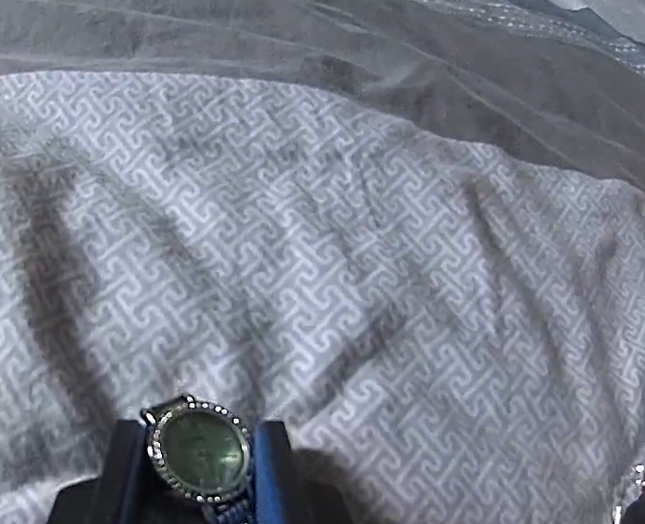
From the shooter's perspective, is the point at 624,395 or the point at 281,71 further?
the point at 281,71

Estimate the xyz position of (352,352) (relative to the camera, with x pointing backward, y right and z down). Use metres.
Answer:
(-0.146, 0.008, 0.023)

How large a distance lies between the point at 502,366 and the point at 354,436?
0.053m

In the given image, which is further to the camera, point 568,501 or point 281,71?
point 281,71

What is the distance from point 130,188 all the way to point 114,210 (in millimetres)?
11

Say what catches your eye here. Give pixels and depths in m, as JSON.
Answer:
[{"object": "small watch", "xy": [204, 453], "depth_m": 0.110}]

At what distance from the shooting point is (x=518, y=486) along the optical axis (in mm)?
136

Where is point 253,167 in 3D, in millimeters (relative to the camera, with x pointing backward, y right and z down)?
(-175, -21, -29)

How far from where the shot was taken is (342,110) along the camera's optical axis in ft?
0.643

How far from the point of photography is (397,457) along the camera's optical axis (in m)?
0.131

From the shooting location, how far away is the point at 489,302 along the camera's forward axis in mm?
170

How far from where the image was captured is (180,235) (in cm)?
15.3

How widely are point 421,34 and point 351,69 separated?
81 mm

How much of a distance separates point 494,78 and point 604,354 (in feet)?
0.510

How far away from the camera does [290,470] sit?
0.329 ft

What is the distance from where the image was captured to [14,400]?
111mm

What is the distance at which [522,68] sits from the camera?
0.966ft

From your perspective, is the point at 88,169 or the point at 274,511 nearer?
the point at 274,511
